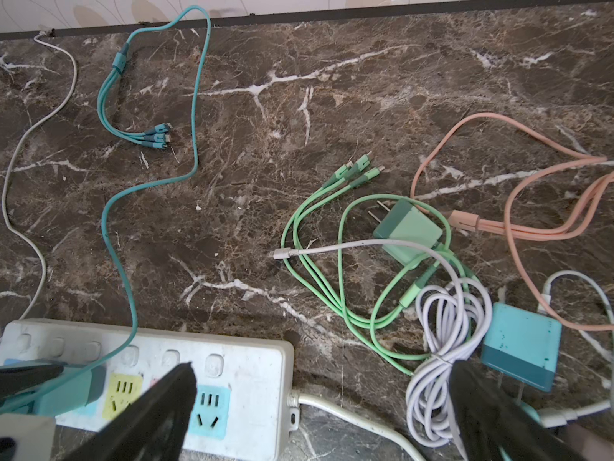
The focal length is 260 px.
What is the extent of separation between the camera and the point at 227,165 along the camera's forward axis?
0.990ft

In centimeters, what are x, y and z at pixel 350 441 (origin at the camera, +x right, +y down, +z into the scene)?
(3.7, 16.2, 21.2)

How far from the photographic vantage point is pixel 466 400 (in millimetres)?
79

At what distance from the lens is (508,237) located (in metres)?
0.19

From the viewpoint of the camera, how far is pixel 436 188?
24.0 cm

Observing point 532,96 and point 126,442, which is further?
point 532,96

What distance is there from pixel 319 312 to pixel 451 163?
185 mm

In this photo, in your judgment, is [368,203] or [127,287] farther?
[127,287]

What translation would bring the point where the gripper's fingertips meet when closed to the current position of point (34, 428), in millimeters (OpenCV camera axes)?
(-127, 34, 30)

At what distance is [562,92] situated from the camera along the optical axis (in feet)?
0.76

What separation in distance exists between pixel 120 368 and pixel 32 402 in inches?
2.09

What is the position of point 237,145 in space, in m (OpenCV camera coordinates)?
(-0.080, -0.092, 0.305)

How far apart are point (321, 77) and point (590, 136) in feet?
0.88

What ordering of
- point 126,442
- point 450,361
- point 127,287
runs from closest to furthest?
point 126,442
point 450,361
point 127,287

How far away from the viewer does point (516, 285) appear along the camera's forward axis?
0.21 metres

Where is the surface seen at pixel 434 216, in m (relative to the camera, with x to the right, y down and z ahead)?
(0.119, -0.012, 0.233)

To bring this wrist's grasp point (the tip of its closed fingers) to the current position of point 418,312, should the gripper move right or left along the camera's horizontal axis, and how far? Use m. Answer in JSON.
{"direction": "right", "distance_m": 0.090}

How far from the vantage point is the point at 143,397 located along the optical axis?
0.08 meters

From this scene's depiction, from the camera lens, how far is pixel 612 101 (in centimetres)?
21.9

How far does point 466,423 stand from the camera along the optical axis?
0.262 feet

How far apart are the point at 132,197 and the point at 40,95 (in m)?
0.25

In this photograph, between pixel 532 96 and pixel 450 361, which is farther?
pixel 532 96

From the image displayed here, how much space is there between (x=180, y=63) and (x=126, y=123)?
0.10m

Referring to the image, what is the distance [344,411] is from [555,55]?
1.214ft

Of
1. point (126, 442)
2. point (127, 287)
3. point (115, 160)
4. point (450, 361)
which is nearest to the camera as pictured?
point (126, 442)

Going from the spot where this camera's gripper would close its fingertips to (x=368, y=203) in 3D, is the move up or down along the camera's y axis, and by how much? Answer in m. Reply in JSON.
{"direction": "up", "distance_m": 0.075}

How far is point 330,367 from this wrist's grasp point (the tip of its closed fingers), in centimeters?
14.9
